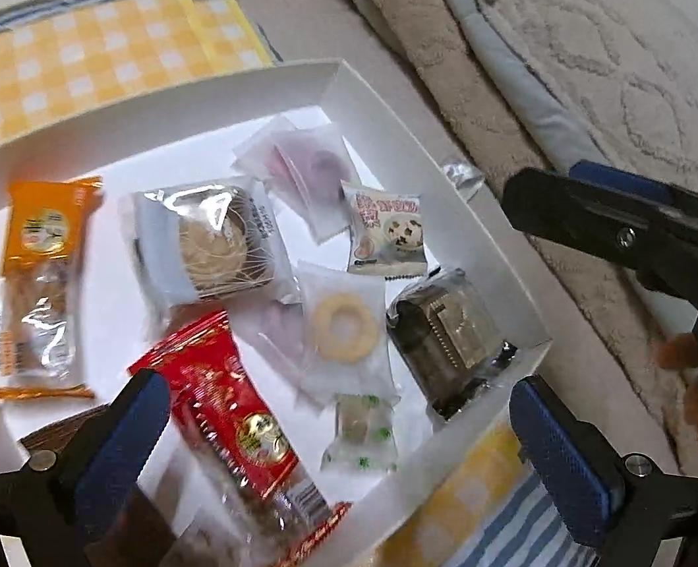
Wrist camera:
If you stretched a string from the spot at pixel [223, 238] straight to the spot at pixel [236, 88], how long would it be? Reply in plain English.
Best guess: 0.104 meters.
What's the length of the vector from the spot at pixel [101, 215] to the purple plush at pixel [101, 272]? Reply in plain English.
I can't spot any purple plush.
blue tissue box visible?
Nope.
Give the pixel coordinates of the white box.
[497, 253]
